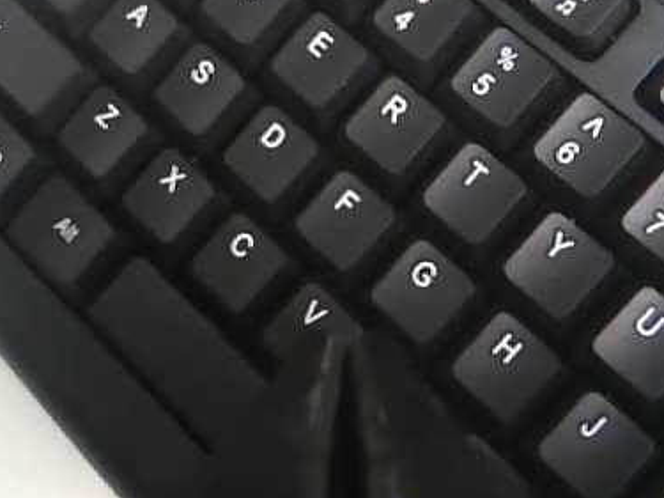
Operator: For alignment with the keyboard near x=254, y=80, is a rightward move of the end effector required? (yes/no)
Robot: no
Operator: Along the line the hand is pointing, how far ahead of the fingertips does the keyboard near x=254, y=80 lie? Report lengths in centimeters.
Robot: 6.6
